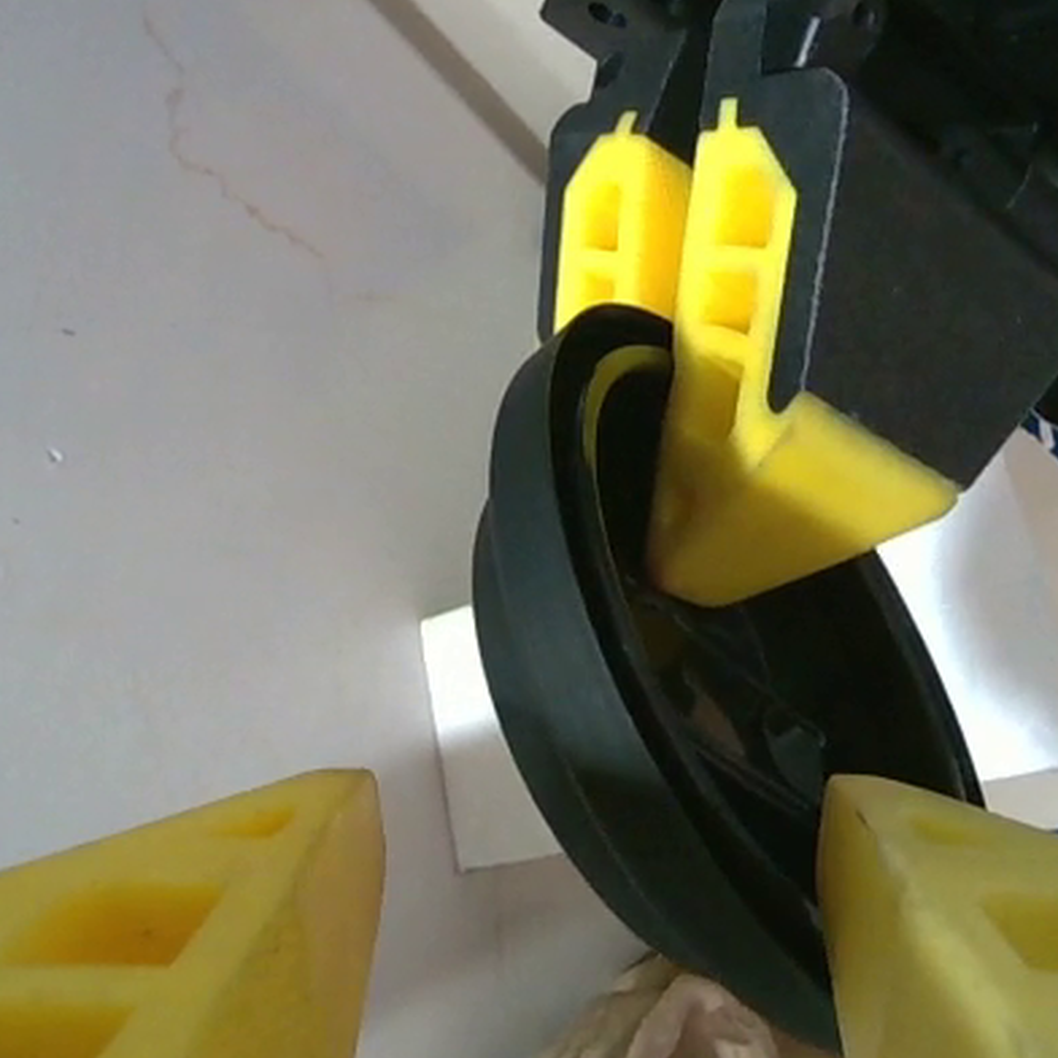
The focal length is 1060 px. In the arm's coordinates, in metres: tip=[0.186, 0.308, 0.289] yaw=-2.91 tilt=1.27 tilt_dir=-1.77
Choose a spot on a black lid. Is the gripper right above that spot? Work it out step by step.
Black lid: at (530, 611)
Going straight down, the gripper lands at: (606, 824)
Error right in the picture ~ -0.010 m
Error up in the picture ~ 0.018 m
Picture right, in the arm's axes = (cos(yaw), sin(yaw)) = (cos(-2.91), sin(-2.91)) = (-0.973, -0.230)
Picture up, in the arm's axes = (-sin(yaw), cos(yaw)) = (0.230, -0.973)
Move = error right * picture right + error up * picture up = -0.010 * (-0.973, -0.230) + 0.018 * (0.230, -0.973) = (0.014, -0.015) m
Goal = tip + move = (0.186, 0.308) + (0.014, -0.015) = (0.200, 0.293) m
Distance to move = sqrt(0.014**2 + (-0.015)**2) = 0.021 m
Lined up (within 0.02 m)? 0.021 >= 0.02, so no
